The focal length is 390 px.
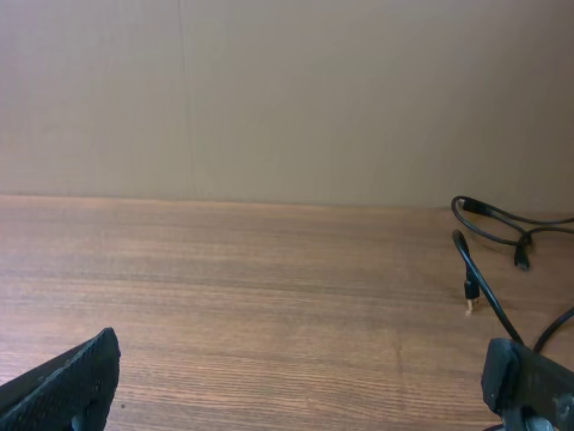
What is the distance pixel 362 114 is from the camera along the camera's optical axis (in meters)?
0.57

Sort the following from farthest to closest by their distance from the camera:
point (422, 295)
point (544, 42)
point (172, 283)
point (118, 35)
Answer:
point (118, 35)
point (544, 42)
point (172, 283)
point (422, 295)

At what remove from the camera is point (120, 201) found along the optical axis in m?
0.66

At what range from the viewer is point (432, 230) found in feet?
1.83

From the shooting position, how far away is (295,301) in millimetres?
415

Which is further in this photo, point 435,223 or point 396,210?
point 396,210

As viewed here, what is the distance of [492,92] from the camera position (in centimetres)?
54.1

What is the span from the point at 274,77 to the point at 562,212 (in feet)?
1.67

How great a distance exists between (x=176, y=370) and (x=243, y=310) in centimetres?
9.1

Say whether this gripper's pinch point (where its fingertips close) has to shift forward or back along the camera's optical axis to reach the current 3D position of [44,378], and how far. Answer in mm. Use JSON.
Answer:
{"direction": "back", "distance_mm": 23}

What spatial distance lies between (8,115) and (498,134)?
2.506 ft

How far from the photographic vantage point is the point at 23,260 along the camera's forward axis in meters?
0.50

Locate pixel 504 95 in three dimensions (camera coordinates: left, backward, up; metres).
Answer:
(-0.314, -0.540, 0.174)

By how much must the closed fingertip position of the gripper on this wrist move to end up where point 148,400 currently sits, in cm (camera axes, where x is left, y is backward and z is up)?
(11.2, -21.2, -10.9)

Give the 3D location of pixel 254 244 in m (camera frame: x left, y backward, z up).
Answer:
(0.043, -0.526, -0.039)

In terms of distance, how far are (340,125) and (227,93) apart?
0.573 feet

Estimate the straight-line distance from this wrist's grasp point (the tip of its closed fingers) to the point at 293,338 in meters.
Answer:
0.28

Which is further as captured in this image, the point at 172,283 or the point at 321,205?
the point at 321,205

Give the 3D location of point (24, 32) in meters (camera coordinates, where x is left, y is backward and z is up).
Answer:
(0.381, -0.578, 0.265)

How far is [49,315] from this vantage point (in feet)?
1.31

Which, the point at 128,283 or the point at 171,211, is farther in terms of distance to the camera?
the point at 171,211

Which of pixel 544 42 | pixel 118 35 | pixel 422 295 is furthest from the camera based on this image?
pixel 118 35

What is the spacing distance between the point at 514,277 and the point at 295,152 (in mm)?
350

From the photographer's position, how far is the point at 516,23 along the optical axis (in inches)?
19.70

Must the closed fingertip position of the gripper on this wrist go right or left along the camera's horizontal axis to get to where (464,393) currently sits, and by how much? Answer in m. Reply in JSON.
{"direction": "right", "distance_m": 0.139}

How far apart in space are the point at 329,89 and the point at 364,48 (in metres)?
0.07

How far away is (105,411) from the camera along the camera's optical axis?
0.09 metres
